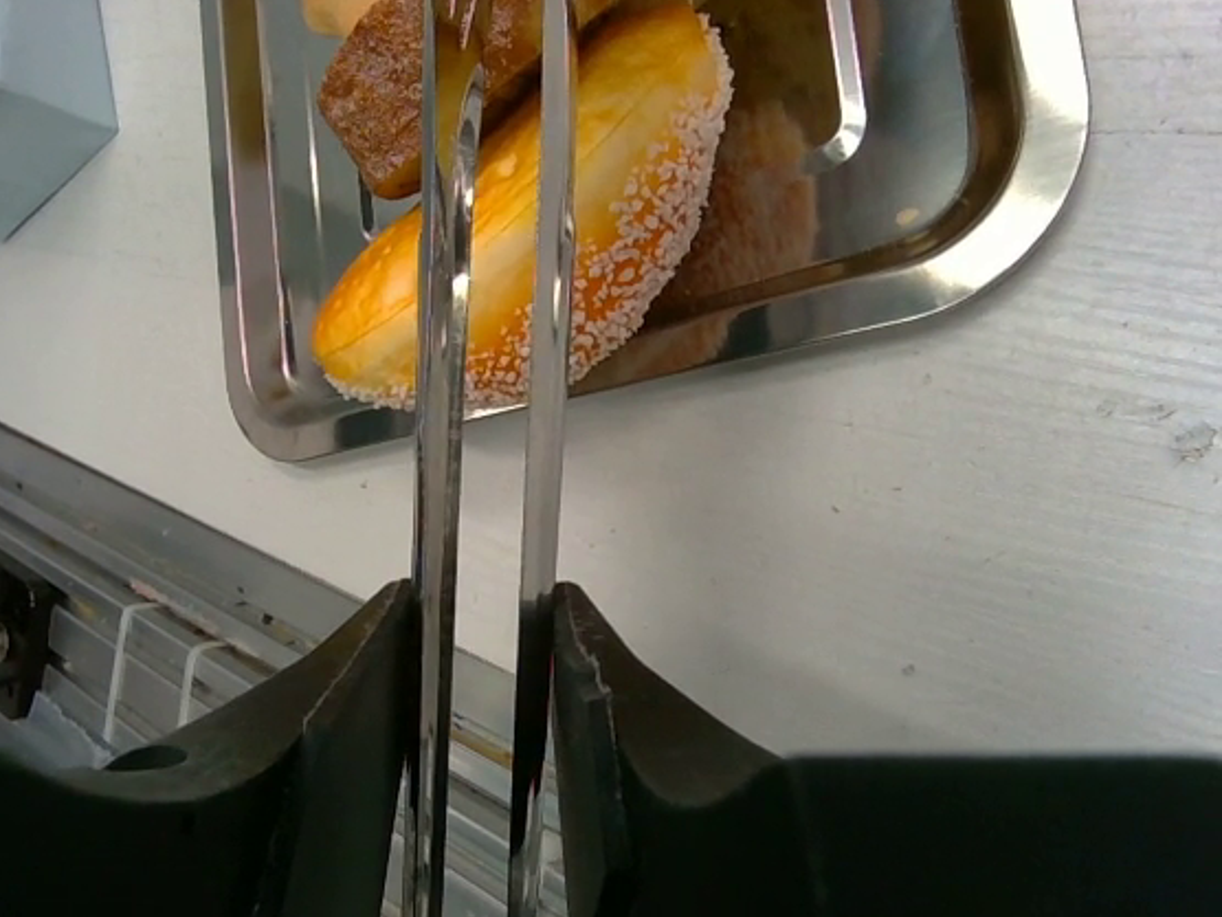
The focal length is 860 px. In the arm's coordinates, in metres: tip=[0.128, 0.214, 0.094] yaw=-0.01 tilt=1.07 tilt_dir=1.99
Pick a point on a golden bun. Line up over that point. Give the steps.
Golden bun: at (653, 69)
Where the gripper would land: (483, 605)
Error right in the picture ~ 0.015 m
Error up in the picture ~ 0.106 m
Picture right, in the arm's axes = (cos(yaw), sin(yaw)) = (cos(-0.01), sin(-0.01)) = (1.000, -0.010)
Picture up, in the arm's axes = (-sin(yaw), cos(yaw)) = (0.010, 1.000)
Move = error right * picture right + error up * picture up = 0.015 * (1.000, -0.010) + 0.106 * (0.010, 1.000) = (0.016, 0.106) m
Target = tip + move = (0.128, 0.214) + (0.016, 0.106) = (0.144, 0.320) m
Distance to move = sqrt(0.016**2 + 0.106**2) = 0.107 m
Lined up to begin with (within 0.02 m)? 0.107 >= 0.02, so no
